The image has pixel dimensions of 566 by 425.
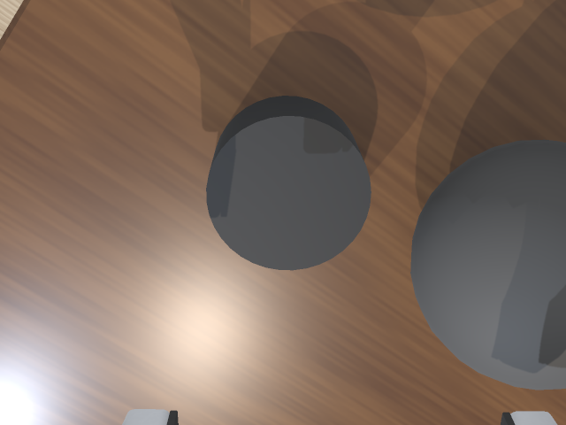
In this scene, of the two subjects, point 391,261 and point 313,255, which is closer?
point 313,255

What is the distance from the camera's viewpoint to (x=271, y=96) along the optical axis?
0.621 ft

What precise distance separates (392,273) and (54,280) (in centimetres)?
11.0

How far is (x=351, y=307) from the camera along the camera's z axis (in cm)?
21.7

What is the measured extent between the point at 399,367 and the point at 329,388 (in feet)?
0.085

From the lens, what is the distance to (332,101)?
0.190 meters

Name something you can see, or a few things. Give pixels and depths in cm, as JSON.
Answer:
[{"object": "cap", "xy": [287, 184], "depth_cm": 17.4}, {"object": "ball", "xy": [543, 265], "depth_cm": 14.3}]

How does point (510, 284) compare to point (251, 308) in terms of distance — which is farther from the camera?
point (251, 308)

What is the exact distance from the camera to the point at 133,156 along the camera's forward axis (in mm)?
196

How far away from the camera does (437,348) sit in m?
0.224

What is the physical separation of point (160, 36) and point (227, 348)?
105mm

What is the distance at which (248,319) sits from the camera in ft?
0.715

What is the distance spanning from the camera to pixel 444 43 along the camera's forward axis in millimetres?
184

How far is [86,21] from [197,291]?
90 millimetres

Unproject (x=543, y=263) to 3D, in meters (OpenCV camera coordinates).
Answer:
(0.058, 0.011, 0.143)

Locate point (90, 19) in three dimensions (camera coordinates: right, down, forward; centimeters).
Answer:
(-5.3, -5.3, 18.0)

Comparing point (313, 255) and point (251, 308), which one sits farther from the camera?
point (251, 308)

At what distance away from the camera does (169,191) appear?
20.0cm
